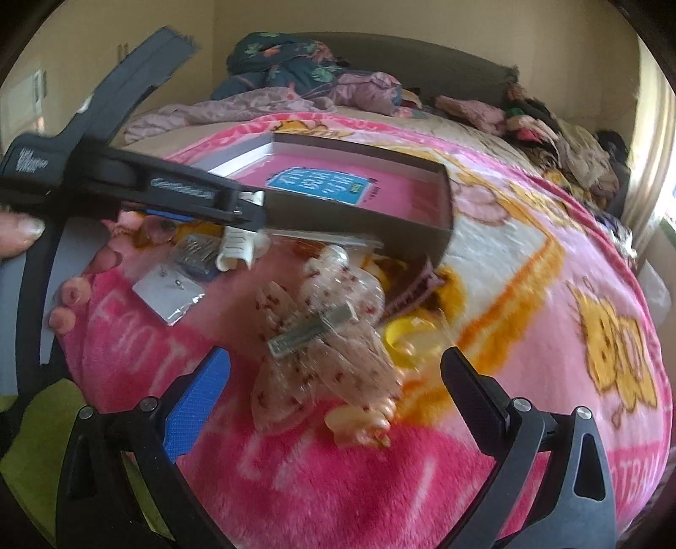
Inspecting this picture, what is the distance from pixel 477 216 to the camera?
0.32m

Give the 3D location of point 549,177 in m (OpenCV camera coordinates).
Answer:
(1.273, -0.601, 1.069)

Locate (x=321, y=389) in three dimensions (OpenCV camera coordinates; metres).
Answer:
(-0.007, 0.057, 0.123)

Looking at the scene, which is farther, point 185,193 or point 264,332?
point 264,332

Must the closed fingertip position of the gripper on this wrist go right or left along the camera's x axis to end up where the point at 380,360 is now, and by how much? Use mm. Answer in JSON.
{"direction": "right", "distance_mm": 20}

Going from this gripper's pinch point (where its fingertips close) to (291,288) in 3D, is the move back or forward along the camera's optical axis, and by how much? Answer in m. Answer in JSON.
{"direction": "forward", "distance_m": 0.067}

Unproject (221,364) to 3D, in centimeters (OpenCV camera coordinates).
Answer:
(-4.9, 3.8, 10.0)

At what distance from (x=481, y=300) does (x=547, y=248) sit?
7.95 inches

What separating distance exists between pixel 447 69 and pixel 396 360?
2.15 metres

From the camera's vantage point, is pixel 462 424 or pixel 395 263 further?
pixel 395 263

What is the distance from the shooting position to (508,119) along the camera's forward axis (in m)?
1.19

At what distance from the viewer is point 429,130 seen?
876 mm

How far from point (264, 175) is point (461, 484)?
0.39 m

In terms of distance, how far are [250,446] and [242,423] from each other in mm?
14

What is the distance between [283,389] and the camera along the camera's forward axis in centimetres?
12.0

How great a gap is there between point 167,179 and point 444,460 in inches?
7.95

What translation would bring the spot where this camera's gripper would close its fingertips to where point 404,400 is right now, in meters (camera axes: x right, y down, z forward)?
(0.041, 0.039, 0.013)

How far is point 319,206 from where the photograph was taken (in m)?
0.21

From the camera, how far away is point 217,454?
0.372 feet

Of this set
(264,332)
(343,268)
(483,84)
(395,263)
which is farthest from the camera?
(483,84)

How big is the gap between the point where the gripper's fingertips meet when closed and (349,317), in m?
0.02

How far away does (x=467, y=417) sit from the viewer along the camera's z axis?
0.08 metres

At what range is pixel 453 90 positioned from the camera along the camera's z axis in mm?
1409

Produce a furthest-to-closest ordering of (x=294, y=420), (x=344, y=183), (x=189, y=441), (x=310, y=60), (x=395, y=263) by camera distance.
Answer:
1. (x=310, y=60)
2. (x=344, y=183)
3. (x=395, y=263)
4. (x=294, y=420)
5. (x=189, y=441)

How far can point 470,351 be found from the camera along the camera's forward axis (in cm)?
16.5

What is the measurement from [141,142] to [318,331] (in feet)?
3.51

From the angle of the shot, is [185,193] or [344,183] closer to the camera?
[185,193]
